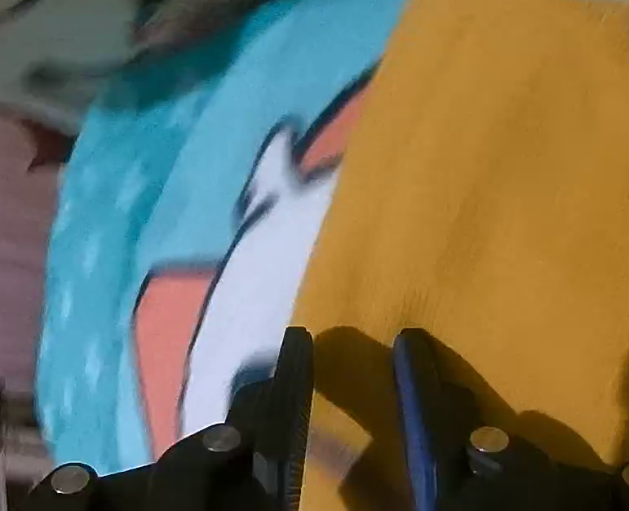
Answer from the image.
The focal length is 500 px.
Of the spot at 215,330 and the spot at 596,63, the one nearer the lens is the spot at 596,63.
From where the picture was taken, the spot at 372,329 is about 0.128 m away.
The distance between the lens and the spot at 521,421 is 0.104 m.
